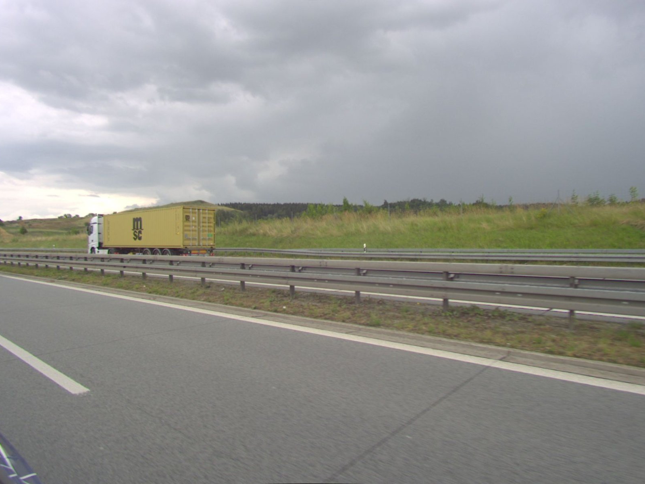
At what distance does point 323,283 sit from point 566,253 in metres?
16.6

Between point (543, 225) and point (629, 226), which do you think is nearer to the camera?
point (629, 226)

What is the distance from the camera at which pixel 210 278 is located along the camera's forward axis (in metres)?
11.7

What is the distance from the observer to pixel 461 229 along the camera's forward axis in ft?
85.8

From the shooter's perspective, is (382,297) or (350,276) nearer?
(350,276)

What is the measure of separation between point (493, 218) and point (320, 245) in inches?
508

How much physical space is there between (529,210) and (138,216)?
26.1 metres

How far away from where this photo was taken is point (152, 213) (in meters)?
27.4

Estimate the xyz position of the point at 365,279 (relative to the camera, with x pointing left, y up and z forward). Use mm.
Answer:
(-876, -749, 8240)

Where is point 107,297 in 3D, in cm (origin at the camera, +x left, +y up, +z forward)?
(637, -161, 1179)

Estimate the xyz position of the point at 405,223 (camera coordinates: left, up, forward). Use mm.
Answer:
(-6083, 1341, 29718)

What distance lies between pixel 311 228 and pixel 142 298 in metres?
23.8

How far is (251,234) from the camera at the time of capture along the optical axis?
126ft

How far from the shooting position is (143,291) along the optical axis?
13.0 m

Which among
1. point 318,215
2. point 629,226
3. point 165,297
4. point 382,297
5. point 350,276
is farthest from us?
point 318,215

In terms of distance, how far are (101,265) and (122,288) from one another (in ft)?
12.2

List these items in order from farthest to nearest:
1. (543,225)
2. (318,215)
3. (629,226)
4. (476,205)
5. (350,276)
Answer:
(318,215)
(476,205)
(543,225)
(629,226)
(350,276)

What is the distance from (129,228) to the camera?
2962 cm

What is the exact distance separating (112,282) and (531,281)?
14.8m

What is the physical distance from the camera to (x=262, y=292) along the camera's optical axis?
10877 millimetres

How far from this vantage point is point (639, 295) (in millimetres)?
5427

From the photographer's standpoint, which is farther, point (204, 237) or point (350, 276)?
point (204, 237)

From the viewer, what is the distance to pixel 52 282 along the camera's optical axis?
17.9 meters
